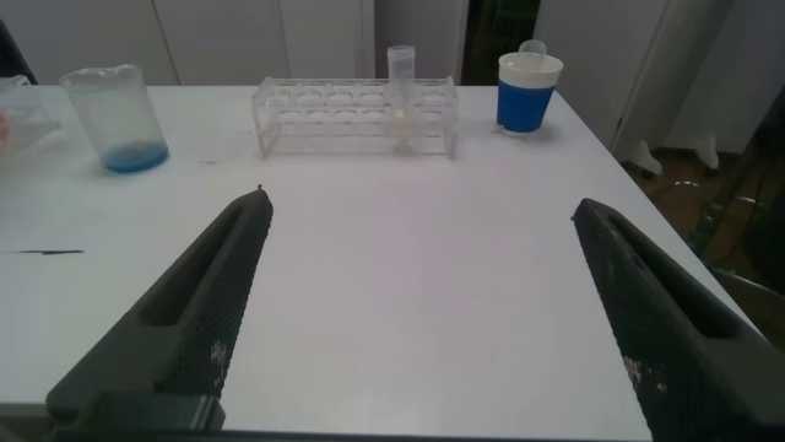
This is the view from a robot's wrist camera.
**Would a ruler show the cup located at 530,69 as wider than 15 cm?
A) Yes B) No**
B) No

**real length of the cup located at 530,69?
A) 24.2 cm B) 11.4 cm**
B) 11.4 cm

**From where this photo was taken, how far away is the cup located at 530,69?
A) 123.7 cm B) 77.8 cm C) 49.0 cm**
C) 49.0 cm

